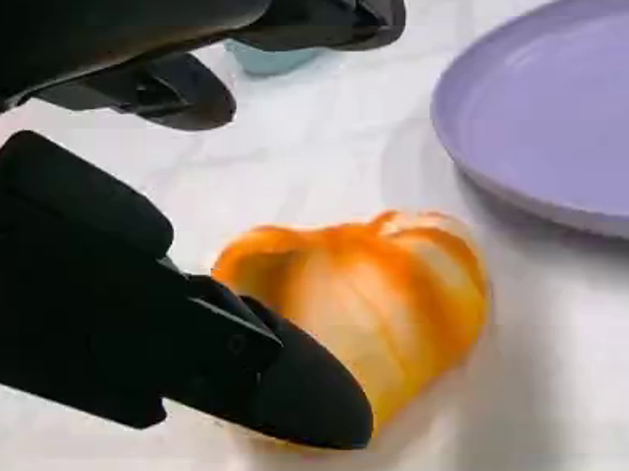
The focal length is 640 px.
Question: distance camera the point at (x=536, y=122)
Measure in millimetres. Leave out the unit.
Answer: 301

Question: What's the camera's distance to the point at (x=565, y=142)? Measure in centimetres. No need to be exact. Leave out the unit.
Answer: 29

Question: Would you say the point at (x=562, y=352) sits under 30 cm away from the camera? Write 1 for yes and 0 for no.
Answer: 1

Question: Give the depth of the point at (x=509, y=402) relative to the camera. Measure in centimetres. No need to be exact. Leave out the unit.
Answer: 20

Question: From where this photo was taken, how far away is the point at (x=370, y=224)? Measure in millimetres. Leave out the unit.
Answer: 239

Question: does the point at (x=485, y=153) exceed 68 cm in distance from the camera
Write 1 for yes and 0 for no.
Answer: 0

